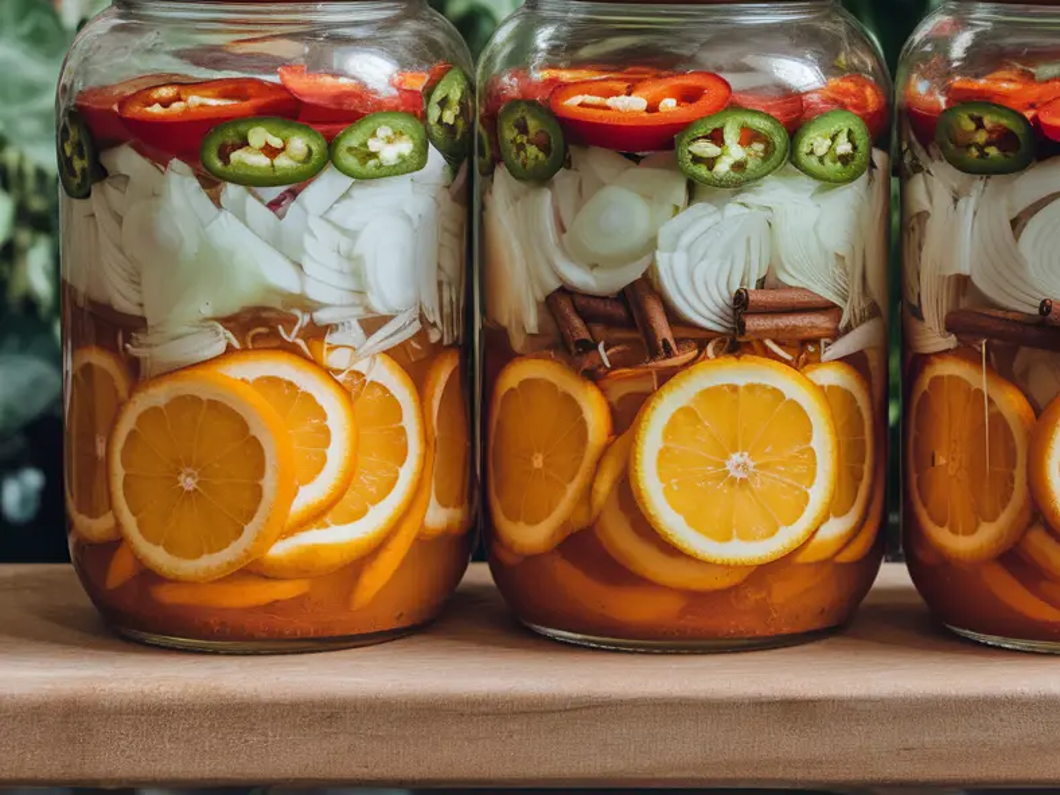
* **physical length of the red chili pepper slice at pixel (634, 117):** 5 cm
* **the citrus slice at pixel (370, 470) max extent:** 6 cm
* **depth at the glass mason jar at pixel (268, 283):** 88 cm
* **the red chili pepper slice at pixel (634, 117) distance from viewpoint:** 88 cm
